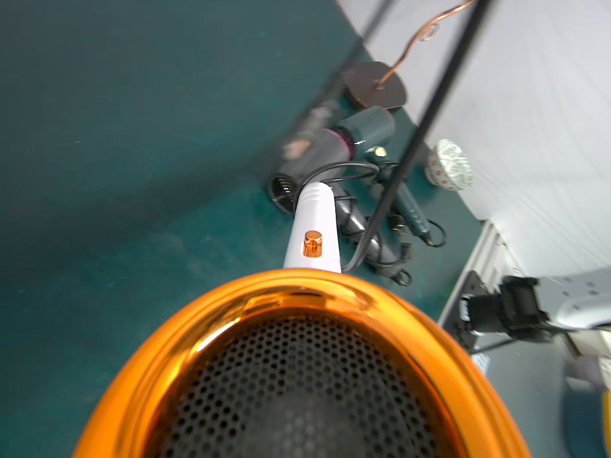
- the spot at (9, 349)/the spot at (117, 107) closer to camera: The spot at (9, 349).
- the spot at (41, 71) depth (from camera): 26cm.
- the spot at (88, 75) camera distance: 28cm.
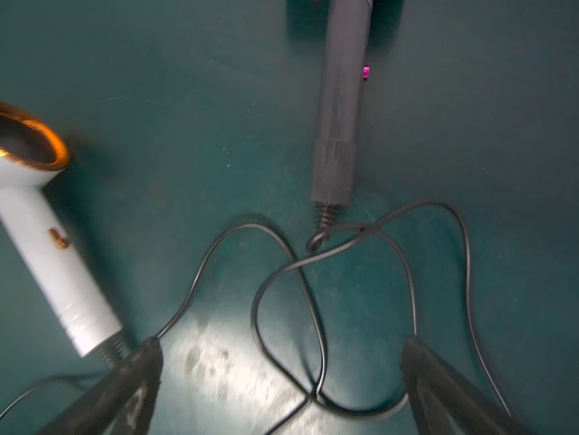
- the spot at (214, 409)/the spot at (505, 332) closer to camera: The spot at (505, 332).
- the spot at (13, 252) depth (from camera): 28cm.
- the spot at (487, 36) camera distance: 21cm.
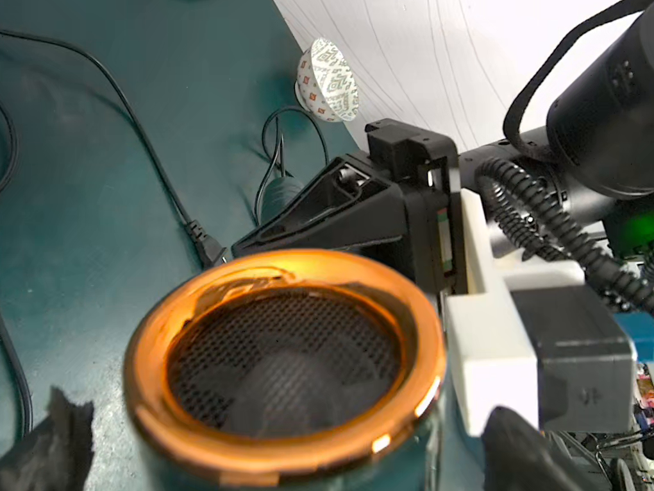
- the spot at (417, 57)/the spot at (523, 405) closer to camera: The spot at (523, 405).
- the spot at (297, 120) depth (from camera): 59cm.
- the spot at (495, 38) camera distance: 62cm.
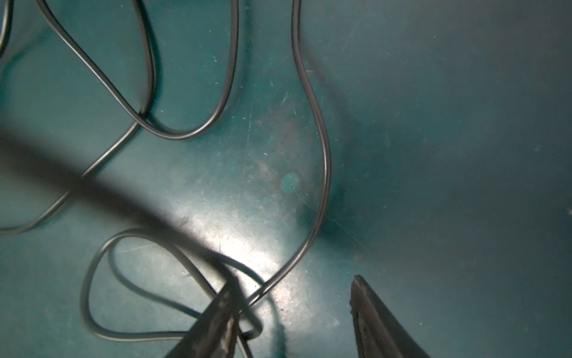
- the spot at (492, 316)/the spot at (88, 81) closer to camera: The spot at (492, 316).
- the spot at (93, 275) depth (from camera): 17cm.
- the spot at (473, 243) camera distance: 13cm.
